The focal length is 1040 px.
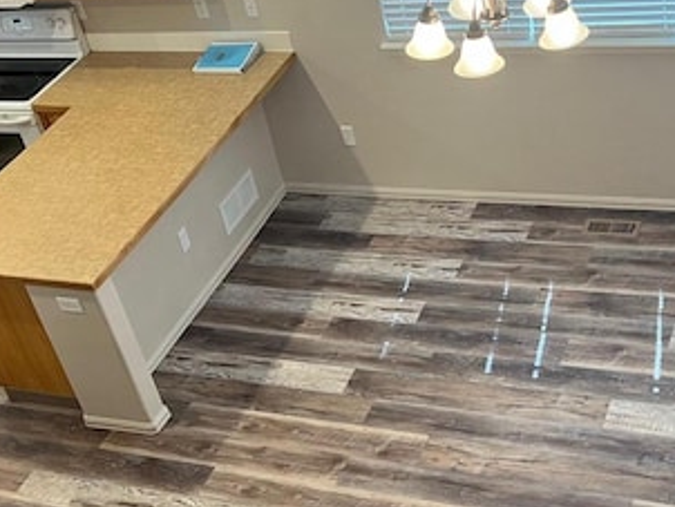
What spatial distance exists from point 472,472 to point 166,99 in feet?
8.22

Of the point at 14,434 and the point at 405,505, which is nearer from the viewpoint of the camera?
the point at 405,505

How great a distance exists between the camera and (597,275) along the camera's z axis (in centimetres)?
497

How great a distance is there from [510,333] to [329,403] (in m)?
0.89

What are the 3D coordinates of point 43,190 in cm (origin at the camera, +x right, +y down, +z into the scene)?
(-134, -28, 485)

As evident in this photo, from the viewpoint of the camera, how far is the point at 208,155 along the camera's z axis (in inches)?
192

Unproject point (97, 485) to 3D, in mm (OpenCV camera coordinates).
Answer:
(-1038, 1006, 4473)

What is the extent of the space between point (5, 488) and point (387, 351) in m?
1.81

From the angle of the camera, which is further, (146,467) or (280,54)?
(280,54)

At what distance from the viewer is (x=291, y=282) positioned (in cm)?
539

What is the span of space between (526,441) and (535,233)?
4.82 ft

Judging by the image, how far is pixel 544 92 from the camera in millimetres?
5187

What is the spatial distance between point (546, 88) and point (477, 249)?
86 cm

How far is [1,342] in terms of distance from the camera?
15.7 ft

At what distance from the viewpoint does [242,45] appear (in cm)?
559

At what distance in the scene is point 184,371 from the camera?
4.95m

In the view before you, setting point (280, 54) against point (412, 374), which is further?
point (280, 54)

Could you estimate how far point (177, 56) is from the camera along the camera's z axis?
5761 millimetres

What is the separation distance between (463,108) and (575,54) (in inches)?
25.4

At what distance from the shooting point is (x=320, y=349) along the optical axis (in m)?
4.92

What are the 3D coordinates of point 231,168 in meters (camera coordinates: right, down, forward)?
(-0.55, -0.44, 5.53)
